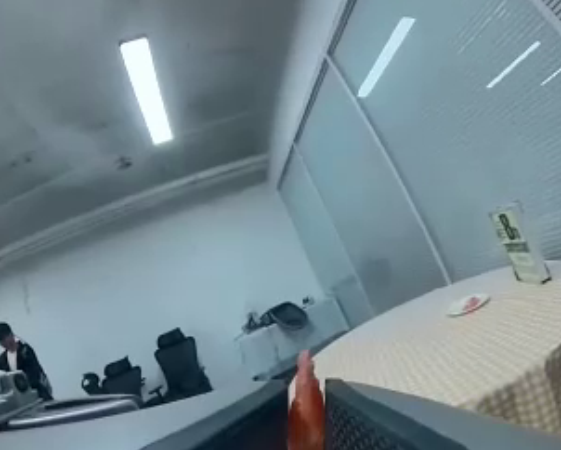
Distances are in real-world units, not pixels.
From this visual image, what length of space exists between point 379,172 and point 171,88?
257.9 cm

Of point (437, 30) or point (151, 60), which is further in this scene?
point (151, 60)

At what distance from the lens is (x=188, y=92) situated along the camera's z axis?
3135 millimetres

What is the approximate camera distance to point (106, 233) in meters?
3.570

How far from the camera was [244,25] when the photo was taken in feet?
8.520

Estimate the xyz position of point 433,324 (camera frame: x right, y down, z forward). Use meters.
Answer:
(0.496, 0.322, 0.799)

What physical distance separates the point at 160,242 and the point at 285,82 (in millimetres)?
2507

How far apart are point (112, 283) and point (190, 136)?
2152 mm

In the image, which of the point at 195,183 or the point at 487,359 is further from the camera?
the point at 195,183

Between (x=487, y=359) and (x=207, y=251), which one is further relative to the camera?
(x=207, y=251)

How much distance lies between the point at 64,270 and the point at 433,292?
14.093ft

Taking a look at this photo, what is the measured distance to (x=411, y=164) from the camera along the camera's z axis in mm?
1453

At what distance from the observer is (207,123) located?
117.52 inches

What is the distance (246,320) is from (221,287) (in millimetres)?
523

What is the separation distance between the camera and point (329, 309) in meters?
3.087

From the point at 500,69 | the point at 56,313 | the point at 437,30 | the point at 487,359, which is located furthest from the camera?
the point at 56,313

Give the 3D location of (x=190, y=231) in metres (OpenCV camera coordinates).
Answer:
(-1.207, 0.080, 3.697)

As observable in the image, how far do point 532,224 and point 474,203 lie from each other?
0.959 ft

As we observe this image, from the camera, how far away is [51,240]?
3.127 meters

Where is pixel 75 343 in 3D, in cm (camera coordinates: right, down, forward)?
(-269.6, 148.0, 306.5)

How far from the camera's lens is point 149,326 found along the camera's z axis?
127.91 inches

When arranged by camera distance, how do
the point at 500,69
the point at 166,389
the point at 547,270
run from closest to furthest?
the point at 547,270, the point at 500,69, the point at 166,389

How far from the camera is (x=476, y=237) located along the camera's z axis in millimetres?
1176
